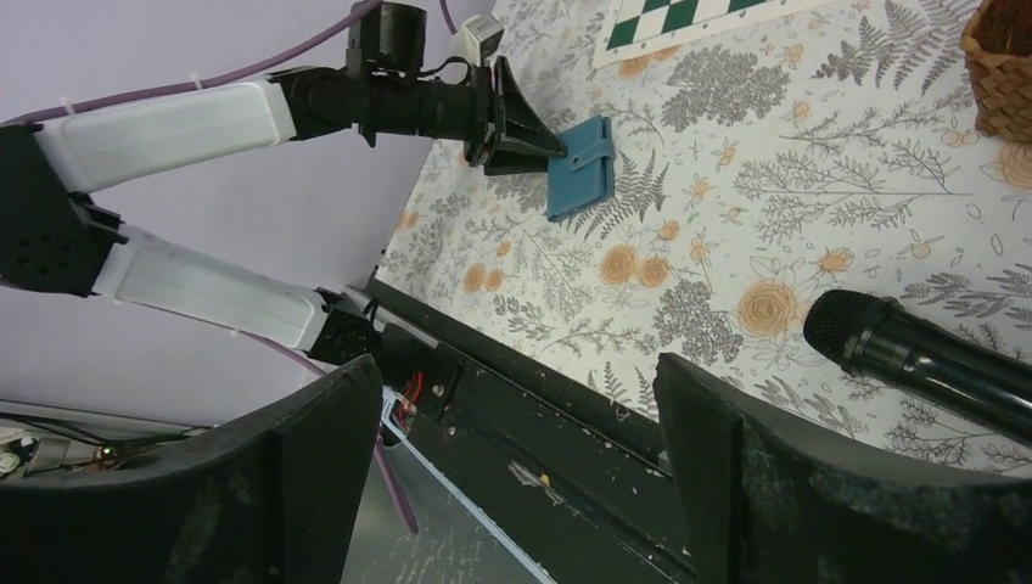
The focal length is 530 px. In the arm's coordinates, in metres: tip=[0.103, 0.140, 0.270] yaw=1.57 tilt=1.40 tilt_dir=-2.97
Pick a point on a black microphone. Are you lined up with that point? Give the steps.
Black microphone: at (925, 359)
Spot straight below the gripper: (830, 464)
Offset right in the picture ≈ 0.068 m
Offset up in the picture ≈ 0.039 m
Picture right, in the arm's axes = (cos(yaw), sin(yaw)) = (cos(1.57), sin(1.57)) = (0.001, 1.000)
Picture up, in the arm's axes = (-sin(yaw), cos(yaw)) = (-1.000, 0.001)
Move = offset right × picture right + offset up × picture up = 0.068 × (0.001, 1.000) + 0.039 × (-1.000, 0.001) = (-0.039, 0.068) m
Goal = tip + move = (0.103, 0.140) + (-0.039, 0.068) = (0.064, 0.208) m
Distance to move = √((-0.039)² + 0.068²) = 0.078 m
Lined up (within 0.02 m)? 0.078 ≥ 0.02, so no
